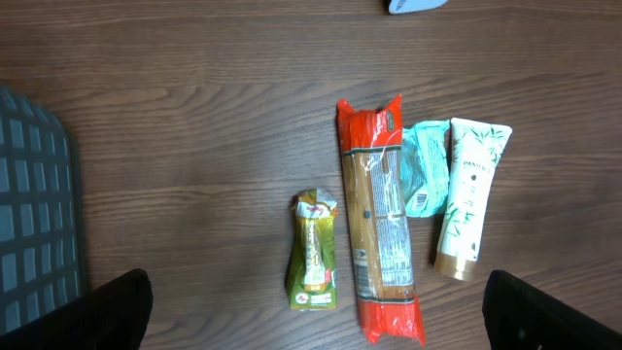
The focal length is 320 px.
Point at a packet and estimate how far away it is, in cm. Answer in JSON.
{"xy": [370, 127], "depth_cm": 37.1}
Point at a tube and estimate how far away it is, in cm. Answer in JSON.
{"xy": [480, 139], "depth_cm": 41.4}
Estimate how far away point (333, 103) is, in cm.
41.7
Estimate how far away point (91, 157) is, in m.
0.373
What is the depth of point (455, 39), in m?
0.445
